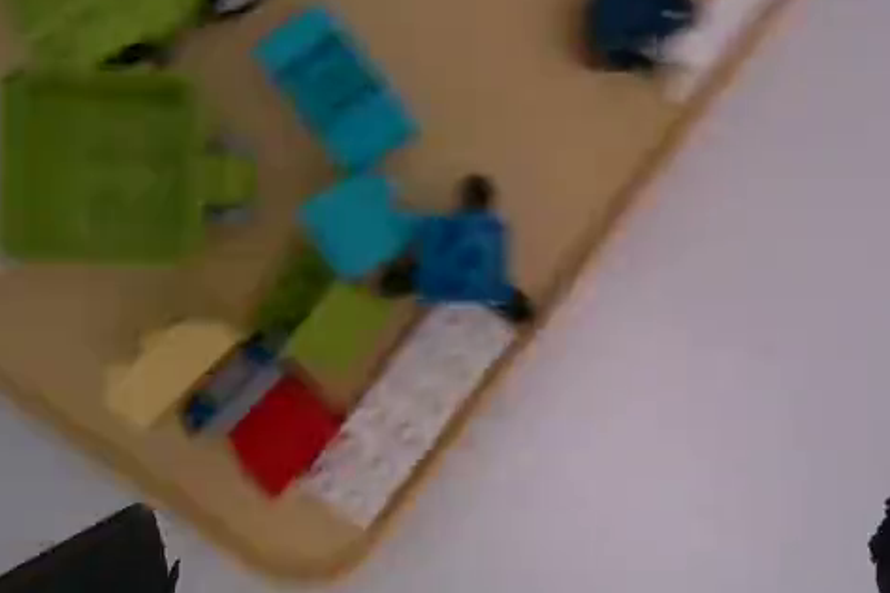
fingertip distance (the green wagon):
0.221 m.
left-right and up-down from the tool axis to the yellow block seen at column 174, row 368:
Left by 0.123 m, then down by 0.069 m.
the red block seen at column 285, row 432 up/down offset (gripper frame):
Down by 0.097 m.
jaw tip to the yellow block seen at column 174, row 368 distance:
0.203 m.
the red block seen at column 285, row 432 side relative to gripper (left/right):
Left.
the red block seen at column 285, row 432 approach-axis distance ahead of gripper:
0.147 m.
